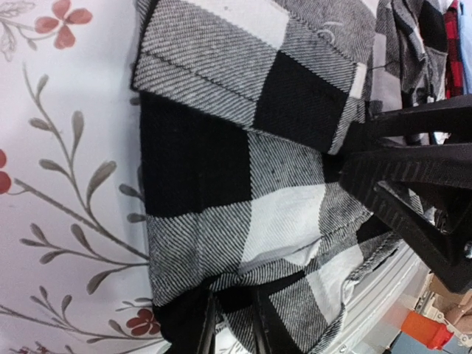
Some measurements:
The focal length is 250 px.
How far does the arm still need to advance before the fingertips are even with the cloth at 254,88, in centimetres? 1.0 centimetres.
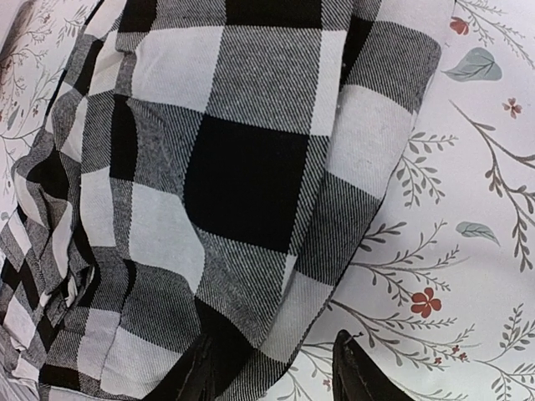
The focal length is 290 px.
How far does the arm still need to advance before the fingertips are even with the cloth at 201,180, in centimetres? 3.4 centimetres.
